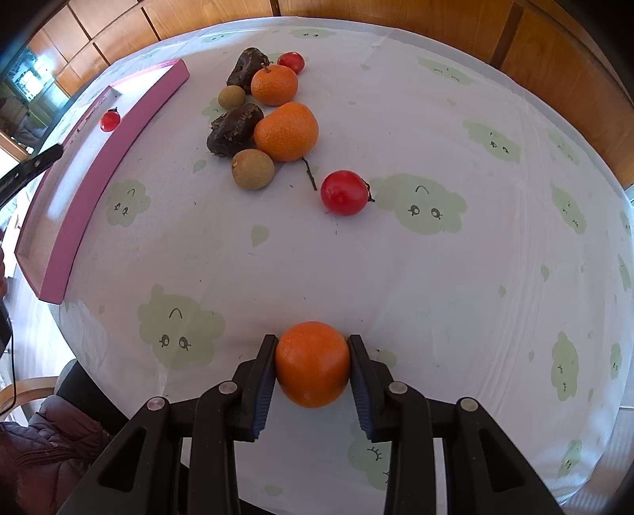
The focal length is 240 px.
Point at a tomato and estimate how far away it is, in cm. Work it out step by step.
Pixel: (344, 190)
Endpoints: (327, 176), (361, 210)
Span in the image = sqrt((361 - 327)^2 + (210 - 176)^2) = 48 px
Real span: about 2.6 cm
Depth = focal length * real span / span in the image = 240 * 2.6 / 48 = 13.0 cm
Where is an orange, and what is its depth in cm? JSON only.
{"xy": [311, 353], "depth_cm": 9.9}
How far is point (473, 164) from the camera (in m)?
0.145
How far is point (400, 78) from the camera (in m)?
0.170
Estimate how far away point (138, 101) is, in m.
0.151
